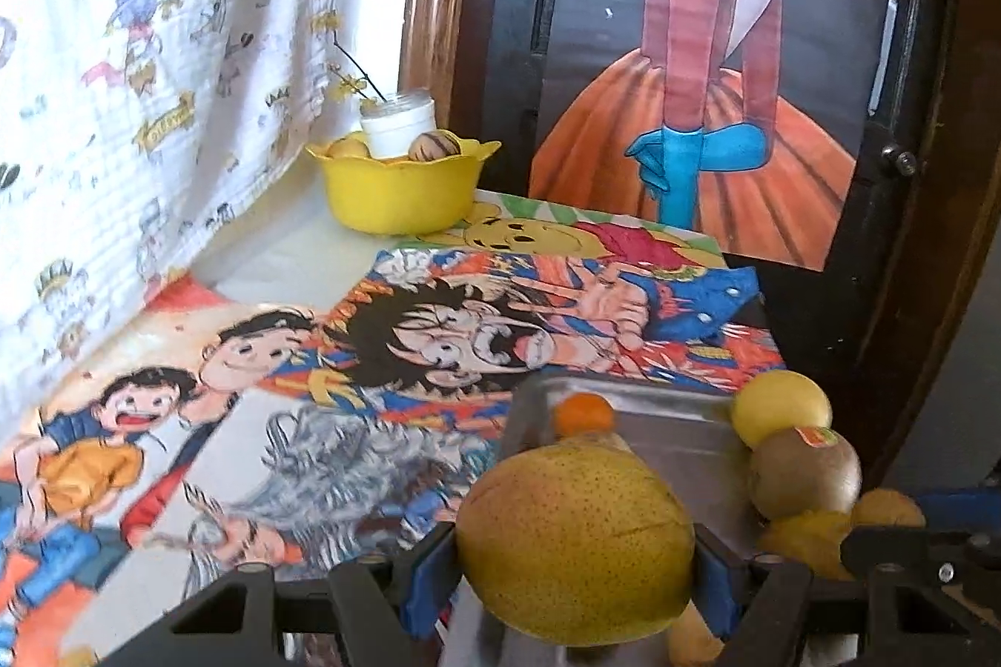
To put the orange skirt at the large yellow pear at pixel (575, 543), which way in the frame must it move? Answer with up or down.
down
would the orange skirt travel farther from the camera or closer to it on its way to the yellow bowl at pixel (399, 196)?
closer
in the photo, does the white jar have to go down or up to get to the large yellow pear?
down
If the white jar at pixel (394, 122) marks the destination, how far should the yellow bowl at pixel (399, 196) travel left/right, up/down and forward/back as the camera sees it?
left: 0.006m; up: 0.077m; back: 0.020m
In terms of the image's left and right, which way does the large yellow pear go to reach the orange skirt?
right
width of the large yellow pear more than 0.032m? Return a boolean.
true
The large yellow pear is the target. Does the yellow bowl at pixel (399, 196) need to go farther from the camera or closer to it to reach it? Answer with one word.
closer
